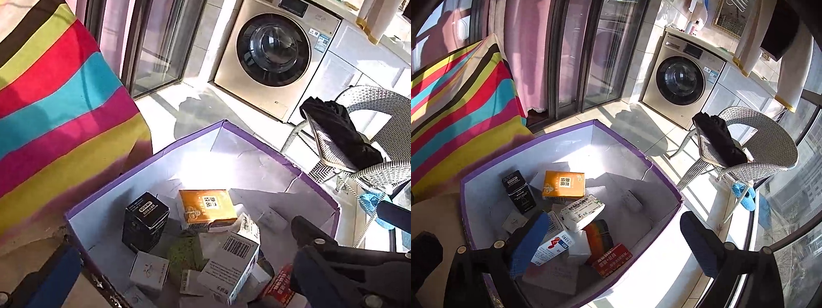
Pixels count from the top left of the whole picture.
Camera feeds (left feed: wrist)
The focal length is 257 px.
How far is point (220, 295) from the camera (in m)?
0.27
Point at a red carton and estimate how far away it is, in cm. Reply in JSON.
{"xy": [279, 284], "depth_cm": 28.6}
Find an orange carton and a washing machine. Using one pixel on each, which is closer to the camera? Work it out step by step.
Orange carton: at (206, 209), depth ≈ 33.3 cm
Washing machine: at (274, 49), depth ≈ 142.9 cm
Depths: 33.3 < 142.9
Closer to the camera: orange carton
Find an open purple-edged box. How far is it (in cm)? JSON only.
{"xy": [288, 179], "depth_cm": 39.9}
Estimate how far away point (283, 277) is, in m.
0.29
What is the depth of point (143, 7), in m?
0.94
